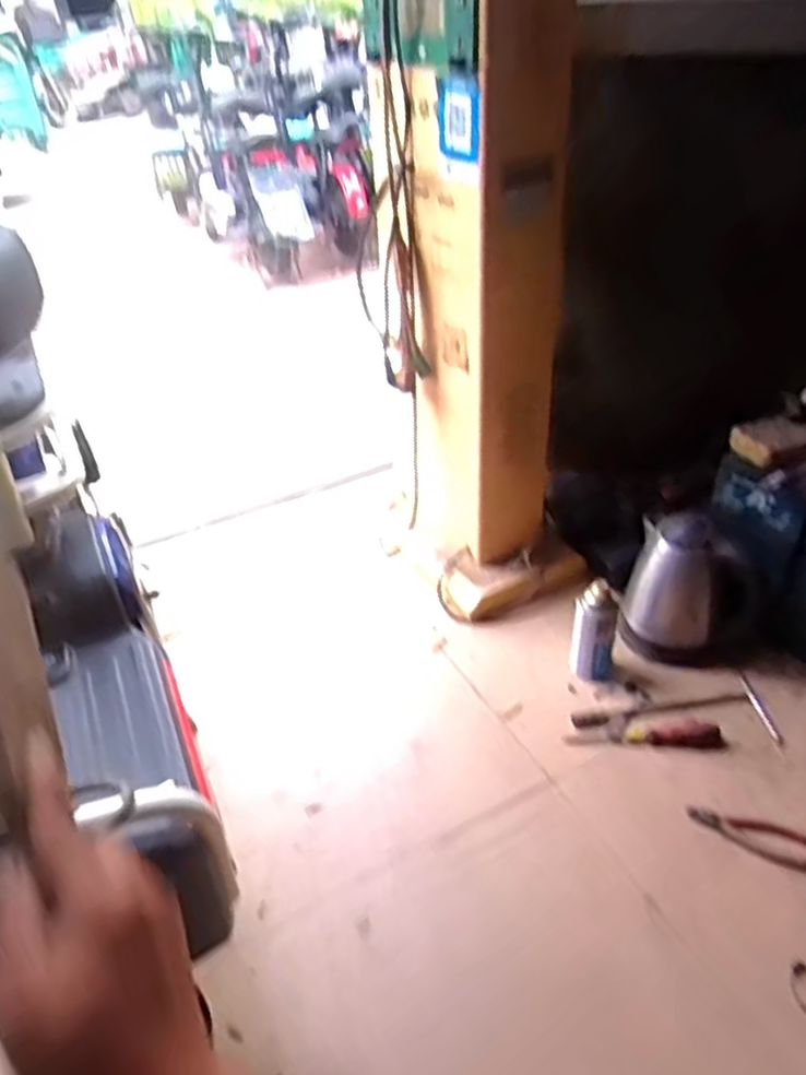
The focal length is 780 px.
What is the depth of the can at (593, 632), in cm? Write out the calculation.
Edge pixels: (599, 579), (589, 684)
True size ≈ 16.1 cm
Apparent size = √((599 − 589)² + (684 − 579)²) = 105 px
Distance = focal length × true size ÷ apparent size = 780 × 16.1 ÷ 105 = 119.6 cm
